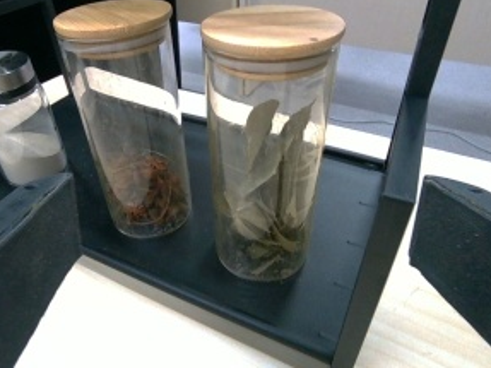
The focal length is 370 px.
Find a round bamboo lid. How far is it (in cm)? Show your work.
Location: (262, 33)
Edge pixels: (202, 33), (343, 33)
Span in the image = 343 - 202 = 141 px
Real span ≈ 6.0 cm
Distance from the camera = focal length · real span / span in the image = 370 · 6.0 / 141 = 15.7 cm
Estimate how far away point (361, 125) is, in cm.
168.4
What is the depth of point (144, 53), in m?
0.205
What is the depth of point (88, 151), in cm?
37.9
